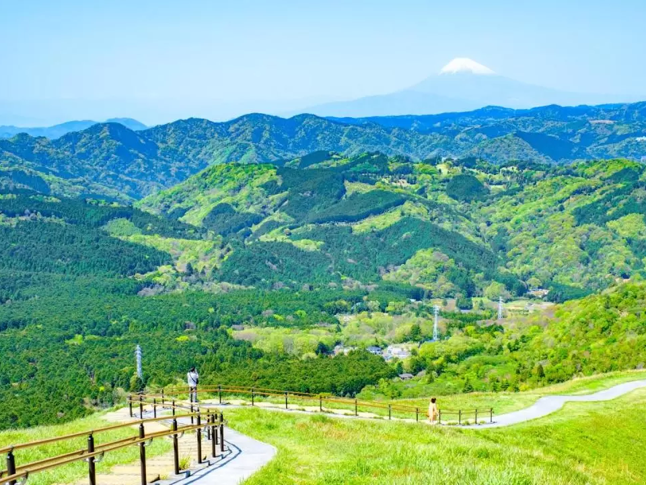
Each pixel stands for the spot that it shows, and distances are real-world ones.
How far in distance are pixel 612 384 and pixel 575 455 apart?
113 ft

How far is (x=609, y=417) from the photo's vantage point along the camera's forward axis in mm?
55577

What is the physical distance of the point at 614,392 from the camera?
69.4 metres

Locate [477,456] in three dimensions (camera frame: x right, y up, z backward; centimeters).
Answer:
(629, -871, -2985)

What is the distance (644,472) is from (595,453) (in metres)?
3.12

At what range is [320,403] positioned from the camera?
5256 cm

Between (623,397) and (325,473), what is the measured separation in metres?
48.2

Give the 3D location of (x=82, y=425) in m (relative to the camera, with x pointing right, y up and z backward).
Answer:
(-14.10, -10.71, -43.09)

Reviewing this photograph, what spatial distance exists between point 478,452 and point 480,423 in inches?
988

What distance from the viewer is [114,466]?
27987 millimetres

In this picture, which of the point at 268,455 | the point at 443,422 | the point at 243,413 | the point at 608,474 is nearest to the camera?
the point at 268,455

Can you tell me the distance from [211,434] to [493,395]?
150ft

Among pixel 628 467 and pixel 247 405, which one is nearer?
pixel 628 467

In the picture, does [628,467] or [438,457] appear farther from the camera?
[628,467]

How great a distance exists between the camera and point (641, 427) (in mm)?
54128

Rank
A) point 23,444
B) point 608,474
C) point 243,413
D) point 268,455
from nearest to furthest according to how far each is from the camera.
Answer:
point 23,444 < point 268,455 < point 608,474 < point 243,413

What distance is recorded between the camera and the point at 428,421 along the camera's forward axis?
51607mm

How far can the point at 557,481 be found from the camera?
2465cm

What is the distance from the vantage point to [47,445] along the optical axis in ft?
111

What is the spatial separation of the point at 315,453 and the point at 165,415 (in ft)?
56.2

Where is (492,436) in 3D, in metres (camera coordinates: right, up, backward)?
(10.33, -11.82, -44.74)

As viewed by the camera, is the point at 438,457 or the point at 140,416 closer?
the point at 438,457

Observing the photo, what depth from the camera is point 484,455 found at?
30.2m
